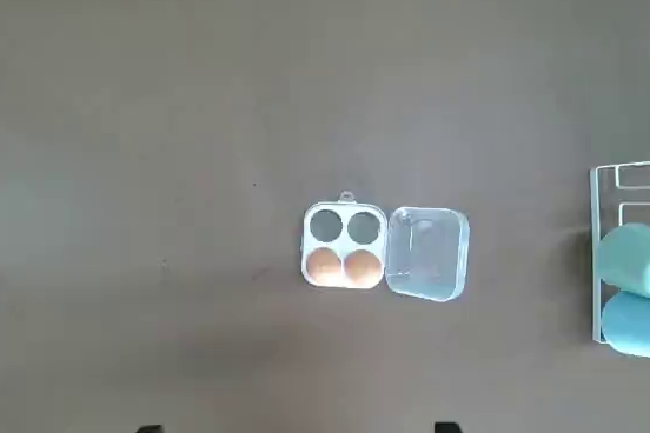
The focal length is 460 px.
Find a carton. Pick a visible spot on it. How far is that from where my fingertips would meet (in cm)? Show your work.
Where the fingertips would meet: pixel (303, 426), depth ≈ 15.6 cm
Carton: pixel (383, 248), depth ≈ 55.5 cm
Ahead = object depth - fingertip depth = 55.5 - 15.6 = 39.9 cm
Right of the fingertips ≈ 7.5 cm
Down from the fingertips ≈ -7.6 cm
Total distance = √(ahead² + right² + down²) = √(39.9² + 7.5² + (-7.6)²) = 41.3 cm
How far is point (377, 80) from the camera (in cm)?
56.2
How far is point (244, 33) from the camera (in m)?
0.56
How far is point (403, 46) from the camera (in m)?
0.56
